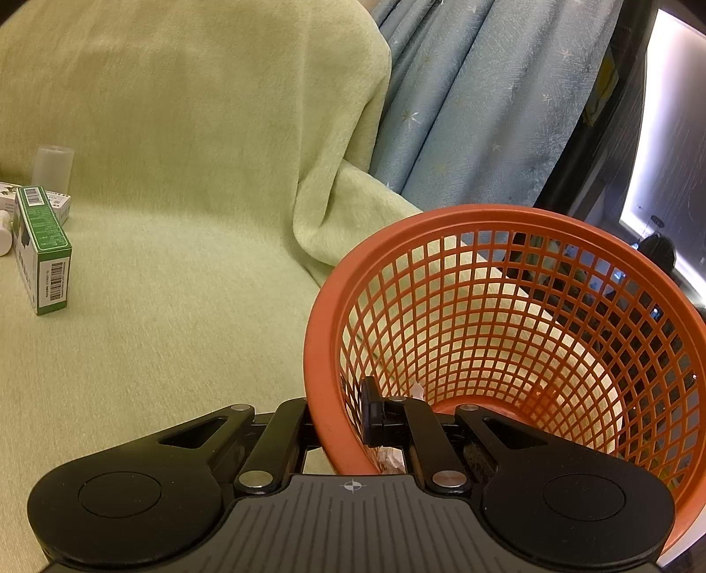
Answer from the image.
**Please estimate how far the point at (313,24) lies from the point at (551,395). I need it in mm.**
426 millimeters

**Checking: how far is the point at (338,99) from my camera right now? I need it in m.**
0.361 meters

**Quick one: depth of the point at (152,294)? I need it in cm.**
24.1 centimeters

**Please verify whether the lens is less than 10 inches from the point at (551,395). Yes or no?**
yes

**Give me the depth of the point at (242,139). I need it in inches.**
13.4 inches

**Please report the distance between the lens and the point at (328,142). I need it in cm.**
37.7 centimeters

